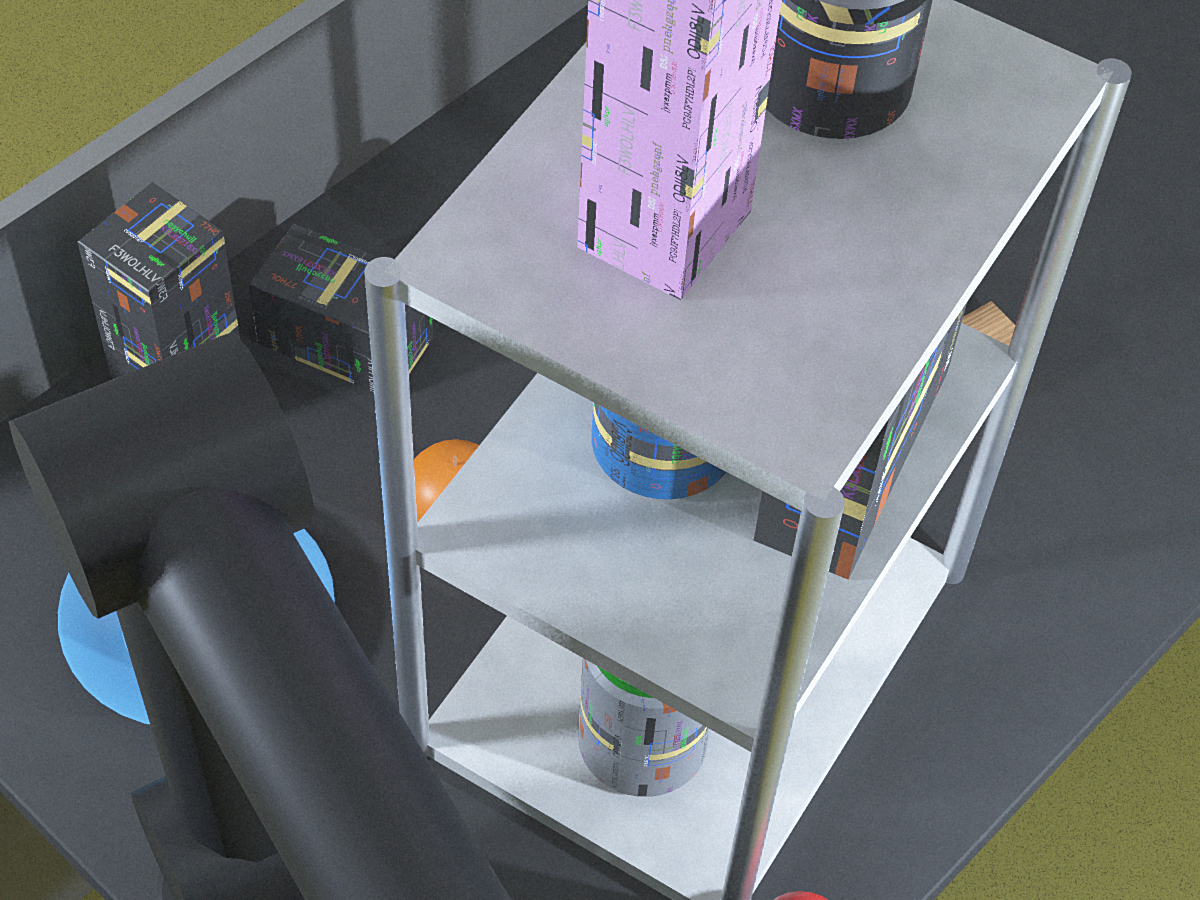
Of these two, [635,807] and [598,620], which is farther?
[635,807]

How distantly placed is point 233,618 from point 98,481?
0.089 m

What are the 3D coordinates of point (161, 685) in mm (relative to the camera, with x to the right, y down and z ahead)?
(-231, 124, 1161)

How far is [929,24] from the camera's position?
1.213 meters

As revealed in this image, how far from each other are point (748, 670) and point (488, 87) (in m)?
0.781

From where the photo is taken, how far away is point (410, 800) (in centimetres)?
97.7

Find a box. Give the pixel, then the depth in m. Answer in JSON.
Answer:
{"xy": [323, 307], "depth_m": 1.654}

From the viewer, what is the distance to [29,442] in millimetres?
1018

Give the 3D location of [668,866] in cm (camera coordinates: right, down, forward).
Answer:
(4.6, 27.8, 147.2)

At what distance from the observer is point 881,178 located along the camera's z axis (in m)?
1.148

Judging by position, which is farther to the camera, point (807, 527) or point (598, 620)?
point (598, 620)

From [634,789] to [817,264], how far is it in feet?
1.639

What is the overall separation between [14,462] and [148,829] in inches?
16.35

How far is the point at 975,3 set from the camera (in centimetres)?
197.0

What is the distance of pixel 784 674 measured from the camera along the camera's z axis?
1.153 meters

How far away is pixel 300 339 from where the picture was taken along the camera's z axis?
5.550 ft

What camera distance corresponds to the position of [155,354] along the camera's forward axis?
1570mm

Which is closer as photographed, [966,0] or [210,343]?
[210,343]
